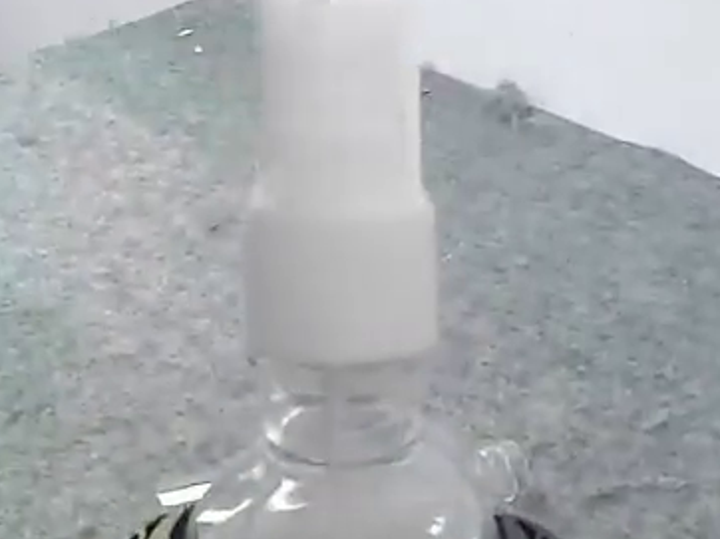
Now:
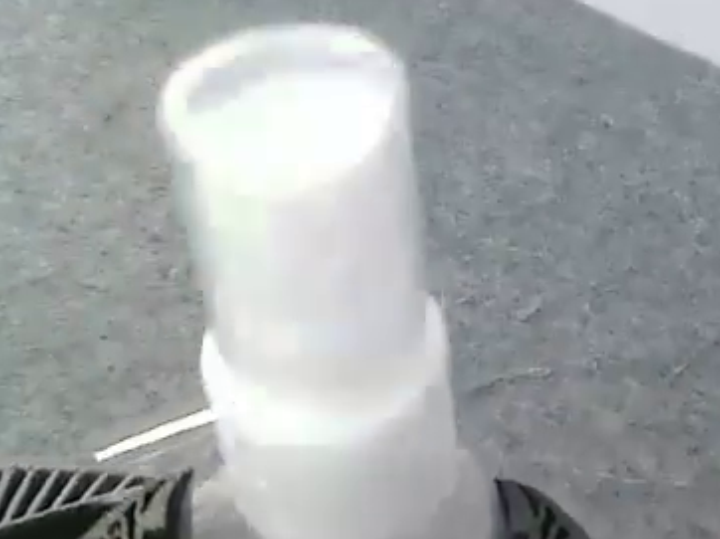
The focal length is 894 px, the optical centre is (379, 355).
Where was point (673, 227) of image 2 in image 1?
out of view
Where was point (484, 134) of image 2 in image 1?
[597, 262]
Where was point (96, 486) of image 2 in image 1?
moved
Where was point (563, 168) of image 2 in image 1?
[684, 296]
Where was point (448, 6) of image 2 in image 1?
[557, 162]
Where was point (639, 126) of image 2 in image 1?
out of view
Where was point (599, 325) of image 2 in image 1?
out of view
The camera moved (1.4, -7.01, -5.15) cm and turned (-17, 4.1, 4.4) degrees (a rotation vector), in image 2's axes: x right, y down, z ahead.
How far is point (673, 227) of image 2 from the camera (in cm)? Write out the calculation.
In image 1: out of view, so can't triangulate
Depth ~ 45.6 cm
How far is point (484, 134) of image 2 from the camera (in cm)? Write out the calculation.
In image 1: (597, 262)
Lens distortion: small
With the camera's turn undone = (597, 262) rotated by (17, -4.1, -4.4) degrees = (526, -35)
Disparity in y = -35 - 134 = -169 px
Pixels from centre = -35 - 355 = -390 px
Depth = (focal length * move down - pixels from centre * move ahead) / disparity = (894 * (-7.01) - (-390) * (-5.15)) / (-169) = (-6266.94 - 2008.5) / (-169) = -8275.44 / (-169) = 49.0 cm
